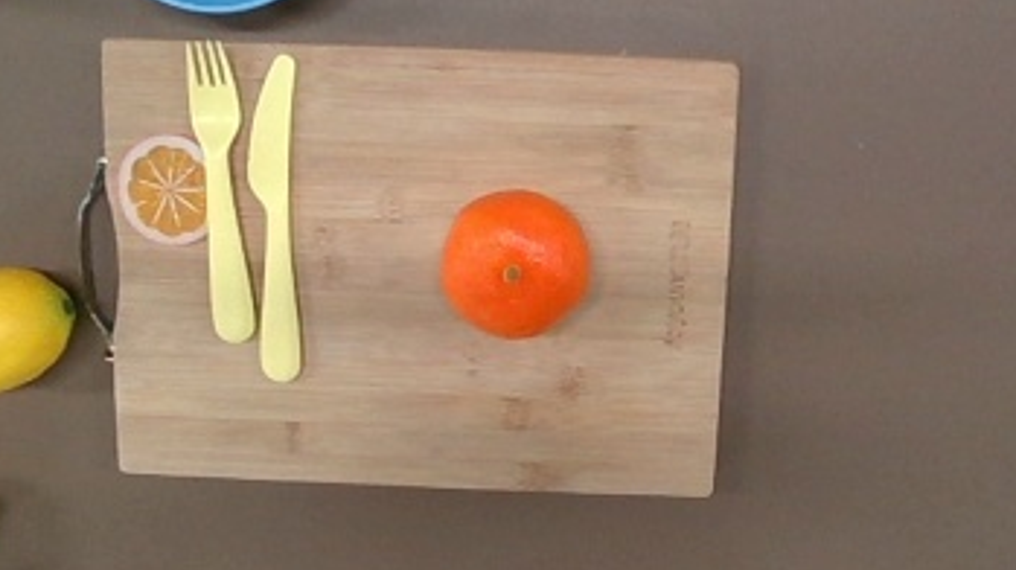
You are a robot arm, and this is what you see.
- the orange at (516,257)_width: 71 mm
